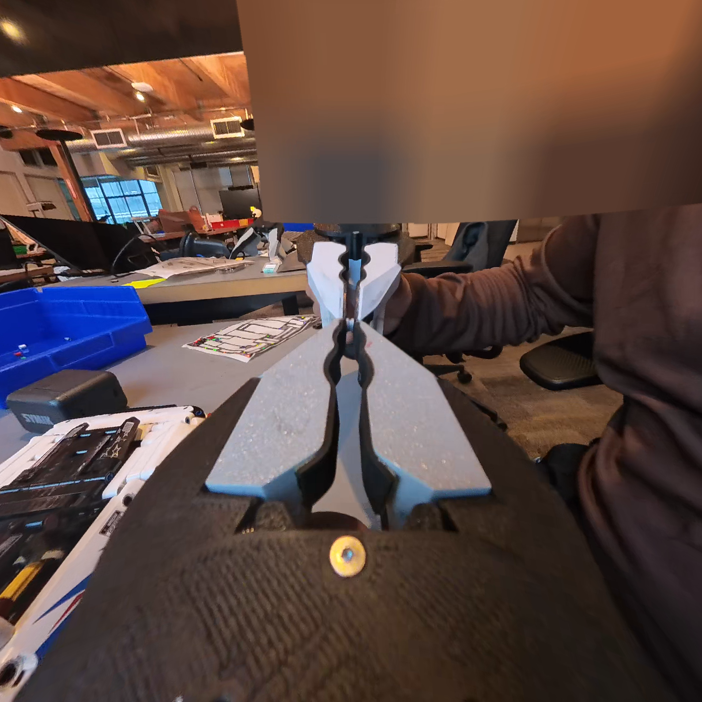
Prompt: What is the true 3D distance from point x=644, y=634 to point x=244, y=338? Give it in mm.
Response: 515 mm

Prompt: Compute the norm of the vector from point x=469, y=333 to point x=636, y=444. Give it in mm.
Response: 203 mm

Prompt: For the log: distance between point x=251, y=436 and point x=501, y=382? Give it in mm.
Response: 1650 mm

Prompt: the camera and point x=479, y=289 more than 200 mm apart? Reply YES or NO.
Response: YES

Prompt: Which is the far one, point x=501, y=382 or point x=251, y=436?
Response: point x=501, y=382

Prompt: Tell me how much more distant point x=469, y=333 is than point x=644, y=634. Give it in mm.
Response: 217 mm

